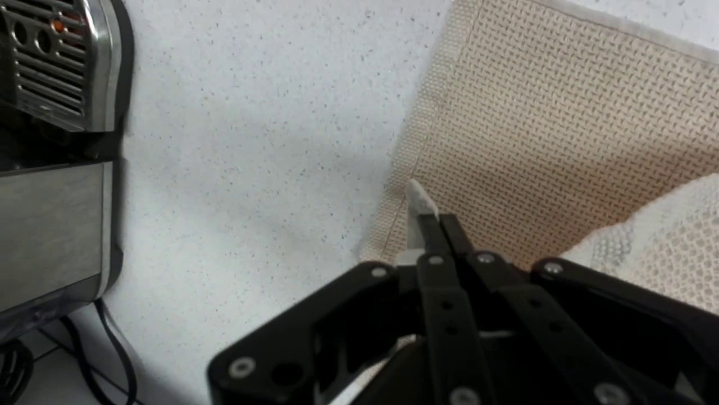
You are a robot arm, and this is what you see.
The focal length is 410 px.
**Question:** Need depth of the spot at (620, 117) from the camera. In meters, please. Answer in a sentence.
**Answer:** The range from the camera to the spot at (620, 117) is 0.241 m.

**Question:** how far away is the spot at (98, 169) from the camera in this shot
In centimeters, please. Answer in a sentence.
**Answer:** Seen from the camera, the spot at (98, 169) lies at a depth of 38.5 cm.

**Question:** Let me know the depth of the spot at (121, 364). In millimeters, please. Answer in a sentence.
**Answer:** Along the camera's viewing axis, the spot at (121, 364) is 525 mm out.

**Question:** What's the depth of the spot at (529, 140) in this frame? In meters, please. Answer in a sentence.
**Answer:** The spot at (529, 140) lies at roughly 0.264 m from the camera.

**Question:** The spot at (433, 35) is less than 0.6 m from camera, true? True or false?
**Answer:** true

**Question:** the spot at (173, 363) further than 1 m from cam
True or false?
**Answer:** false

